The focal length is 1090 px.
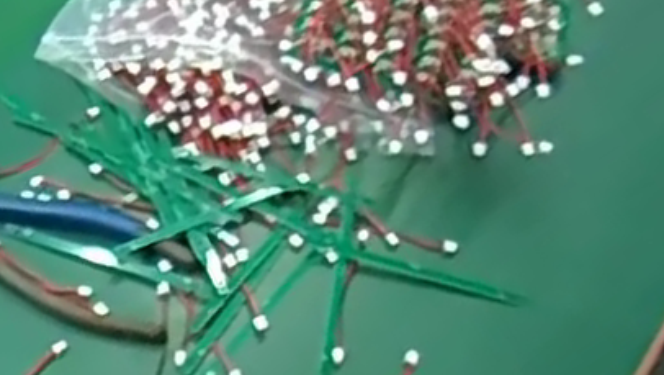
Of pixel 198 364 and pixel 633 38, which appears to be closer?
pixel 198 364

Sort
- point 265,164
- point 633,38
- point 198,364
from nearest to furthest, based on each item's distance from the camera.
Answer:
point 198,364
point 265,164
point 633,38

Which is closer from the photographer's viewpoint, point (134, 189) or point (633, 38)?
point (134, 189)

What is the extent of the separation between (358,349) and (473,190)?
3.61 inches

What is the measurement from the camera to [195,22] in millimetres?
471

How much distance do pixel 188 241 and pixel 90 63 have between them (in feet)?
0.312

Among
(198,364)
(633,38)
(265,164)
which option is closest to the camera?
(198,364)

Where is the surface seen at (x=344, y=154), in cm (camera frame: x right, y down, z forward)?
(0.5, -1.4, 47.1)

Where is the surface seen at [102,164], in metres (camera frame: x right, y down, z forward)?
(-0.096, -0.009, 0.453)

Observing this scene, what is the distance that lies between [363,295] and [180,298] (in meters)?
0.071

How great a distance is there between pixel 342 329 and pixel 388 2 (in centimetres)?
14.2

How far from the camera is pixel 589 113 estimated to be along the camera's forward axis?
0.505 metres

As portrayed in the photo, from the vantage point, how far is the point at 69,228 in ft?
1.437

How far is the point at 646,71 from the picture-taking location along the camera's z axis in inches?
20.75

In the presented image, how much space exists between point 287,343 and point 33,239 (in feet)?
0.359

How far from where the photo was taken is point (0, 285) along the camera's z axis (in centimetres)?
42.2

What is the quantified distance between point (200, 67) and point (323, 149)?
6.3cm

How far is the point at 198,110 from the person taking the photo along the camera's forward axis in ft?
1.509

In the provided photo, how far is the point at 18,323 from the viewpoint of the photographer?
0.416 m

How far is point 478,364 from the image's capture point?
1.415 ft

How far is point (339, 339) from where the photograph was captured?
0.425 m

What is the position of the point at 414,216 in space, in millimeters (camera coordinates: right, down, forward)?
(34, 12, 462)
